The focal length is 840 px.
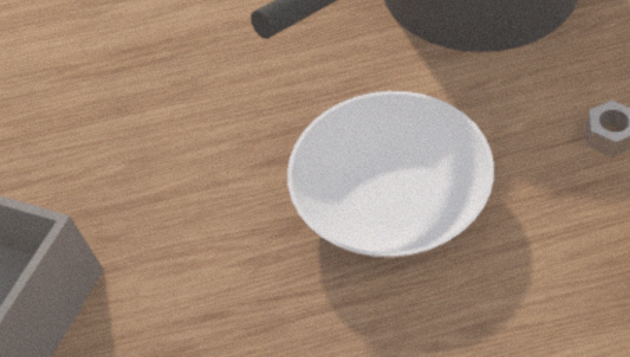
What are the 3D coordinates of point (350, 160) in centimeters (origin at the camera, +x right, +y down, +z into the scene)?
(3.0, -1.5, 70.2)

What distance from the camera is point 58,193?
28.53 inches

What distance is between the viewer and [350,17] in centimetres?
81.5

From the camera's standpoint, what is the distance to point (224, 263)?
2.178 ft

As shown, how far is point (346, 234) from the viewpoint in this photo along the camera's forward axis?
653 mm

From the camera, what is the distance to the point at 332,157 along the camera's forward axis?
0.697 meters

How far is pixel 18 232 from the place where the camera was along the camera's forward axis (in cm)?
65.9

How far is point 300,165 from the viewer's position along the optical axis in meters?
0.675

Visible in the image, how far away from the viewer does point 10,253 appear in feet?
2.262

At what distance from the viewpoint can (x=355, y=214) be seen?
672mm
